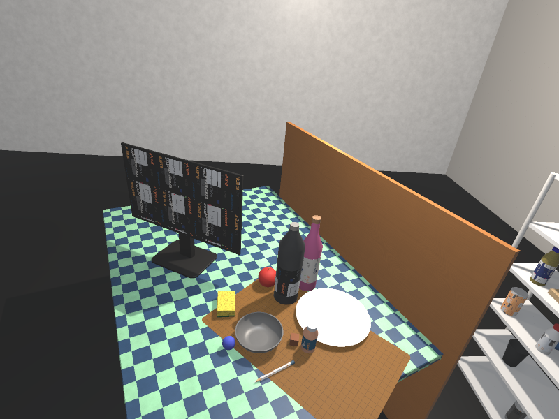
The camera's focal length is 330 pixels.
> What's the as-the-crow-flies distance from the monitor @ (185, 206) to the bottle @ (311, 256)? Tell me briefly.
They're about 49.4 cm apart.
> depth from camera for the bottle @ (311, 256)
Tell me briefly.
It's 115.3 cm away.
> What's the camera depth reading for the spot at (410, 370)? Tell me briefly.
Roughly 97.9 cm.
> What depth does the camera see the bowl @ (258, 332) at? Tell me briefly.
104.4 cm from the camera.
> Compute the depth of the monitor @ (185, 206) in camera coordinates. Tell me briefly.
Approximately 119.9 cm.
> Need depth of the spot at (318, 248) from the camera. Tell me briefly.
114.6 cm or so.
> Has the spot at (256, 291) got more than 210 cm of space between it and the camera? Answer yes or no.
no
